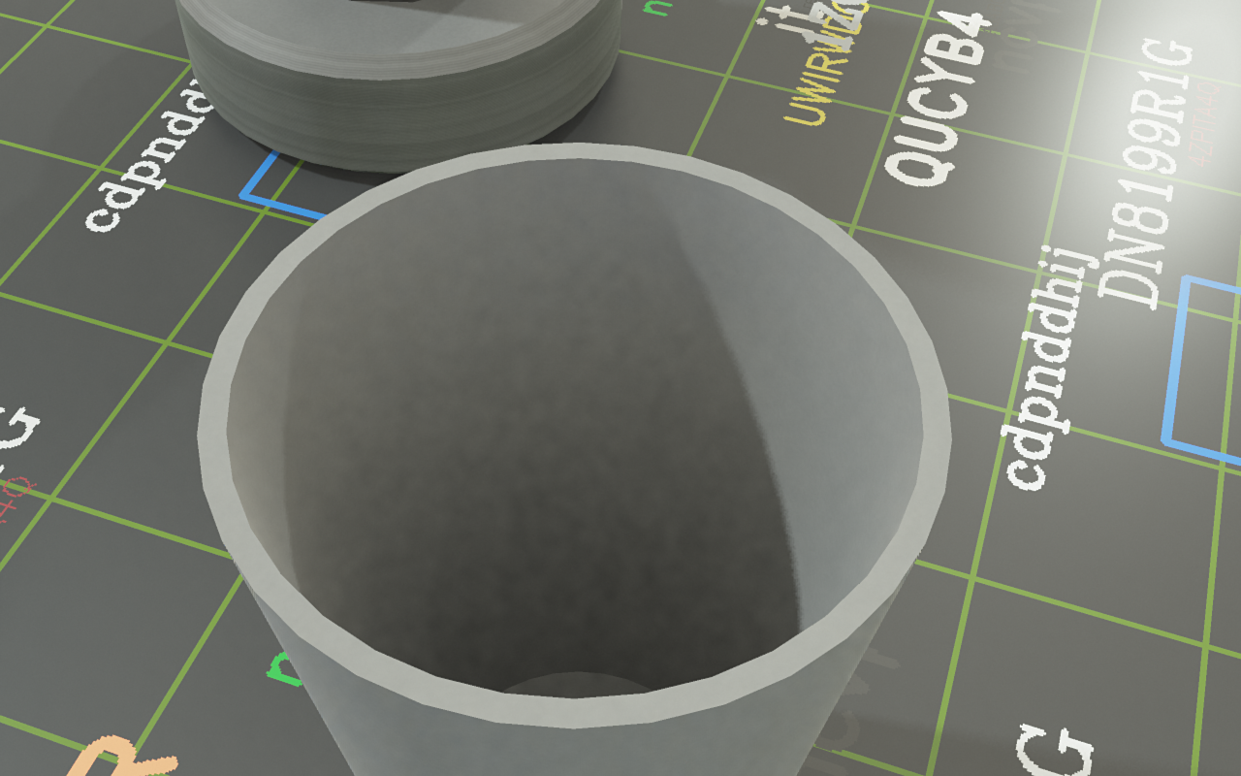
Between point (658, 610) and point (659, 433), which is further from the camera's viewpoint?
point (658, 610)

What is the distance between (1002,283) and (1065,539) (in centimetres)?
7.0

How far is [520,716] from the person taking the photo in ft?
0.43

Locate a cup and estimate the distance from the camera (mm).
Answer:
[574,465], 219 mm

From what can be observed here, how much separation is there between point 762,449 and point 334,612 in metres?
0.06

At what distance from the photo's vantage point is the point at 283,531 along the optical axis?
16.9cm

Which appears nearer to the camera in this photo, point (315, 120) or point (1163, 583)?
point (1163, 583)

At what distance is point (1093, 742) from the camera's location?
25.4 cm

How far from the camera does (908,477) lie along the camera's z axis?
15.5 centimetres

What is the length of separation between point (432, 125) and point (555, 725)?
22.3 centimetres

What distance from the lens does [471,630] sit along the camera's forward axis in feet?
0.78

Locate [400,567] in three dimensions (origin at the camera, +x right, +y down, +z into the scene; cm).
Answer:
(-3.2, 2.7, 21.2)

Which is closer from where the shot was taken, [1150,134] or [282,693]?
[282,693]

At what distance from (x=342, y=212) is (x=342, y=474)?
37 mm

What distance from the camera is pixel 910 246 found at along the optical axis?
333 millimetres

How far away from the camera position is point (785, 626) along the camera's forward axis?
8.16 inches

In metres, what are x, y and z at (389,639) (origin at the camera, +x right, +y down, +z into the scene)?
(-0.035, 0.038, 0.215)

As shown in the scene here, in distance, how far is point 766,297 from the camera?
18.4cm
